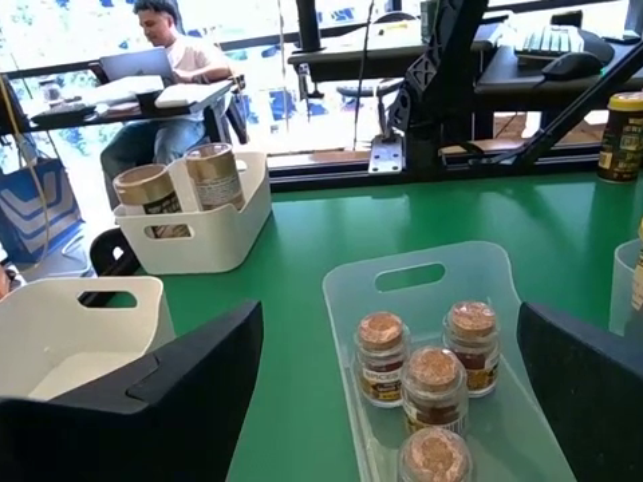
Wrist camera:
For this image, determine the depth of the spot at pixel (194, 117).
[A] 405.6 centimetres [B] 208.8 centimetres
[B]
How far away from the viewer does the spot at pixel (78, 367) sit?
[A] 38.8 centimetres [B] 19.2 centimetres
[A]
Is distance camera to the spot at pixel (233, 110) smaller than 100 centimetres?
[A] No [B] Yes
[A]
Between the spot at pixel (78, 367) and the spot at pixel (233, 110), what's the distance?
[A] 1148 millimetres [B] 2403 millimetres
[B]
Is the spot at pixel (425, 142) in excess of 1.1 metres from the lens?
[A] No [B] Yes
[A]
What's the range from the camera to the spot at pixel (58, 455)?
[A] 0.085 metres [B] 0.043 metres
[B]
